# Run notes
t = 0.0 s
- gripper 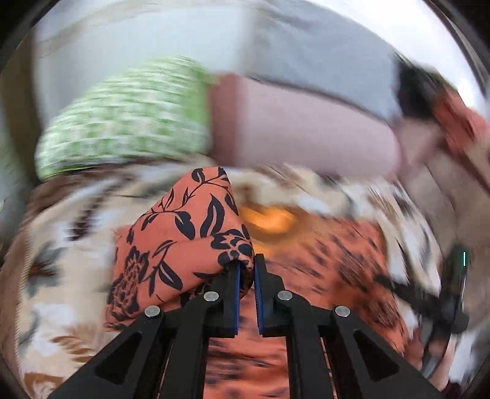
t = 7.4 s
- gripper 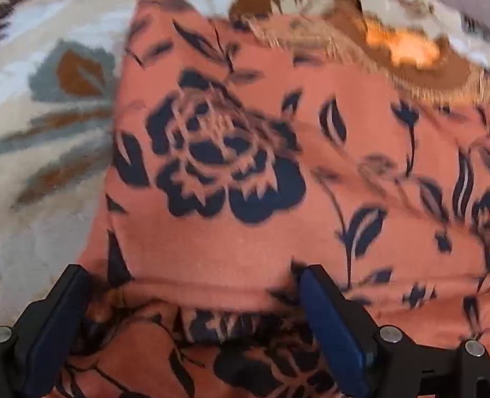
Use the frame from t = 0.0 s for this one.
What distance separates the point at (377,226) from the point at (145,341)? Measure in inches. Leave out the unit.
18.8

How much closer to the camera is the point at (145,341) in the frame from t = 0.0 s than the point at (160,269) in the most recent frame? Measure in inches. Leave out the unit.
2.2

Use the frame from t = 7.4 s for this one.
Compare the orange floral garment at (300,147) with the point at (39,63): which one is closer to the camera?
orange floral garment at (300,147)

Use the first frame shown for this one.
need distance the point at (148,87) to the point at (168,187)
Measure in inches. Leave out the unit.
9.1

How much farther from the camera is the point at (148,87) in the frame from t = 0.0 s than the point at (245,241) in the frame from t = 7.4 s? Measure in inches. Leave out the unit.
7.4

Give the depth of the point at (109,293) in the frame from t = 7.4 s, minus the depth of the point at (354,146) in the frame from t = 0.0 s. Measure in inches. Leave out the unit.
-14.0

